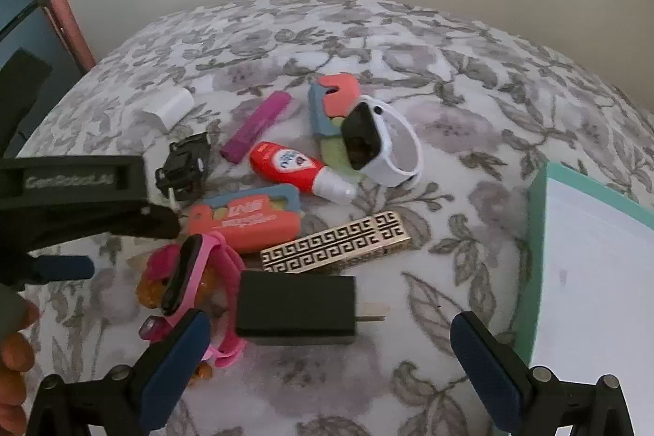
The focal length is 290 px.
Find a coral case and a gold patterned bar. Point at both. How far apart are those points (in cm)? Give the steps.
Coral case: at (248, 220), depth ≈ 15.8 cm
Gold patterned bar: at (337, 243), depth ≈ 15.2 cm
Offset across the image ≈ 5.1 cm
Depth offset = 15.8 − 15.2 = 0.6 cm
Distance = √(offset across the image² + depth offset²) = √(5.1² + 0.6²) = 5.1 cm
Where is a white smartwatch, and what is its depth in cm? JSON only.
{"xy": [384, 145], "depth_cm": 15.0}
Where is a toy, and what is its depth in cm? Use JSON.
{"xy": [191, 272], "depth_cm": 11.6}
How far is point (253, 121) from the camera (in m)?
0.22
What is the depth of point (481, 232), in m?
0.16
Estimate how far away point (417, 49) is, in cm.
24.2
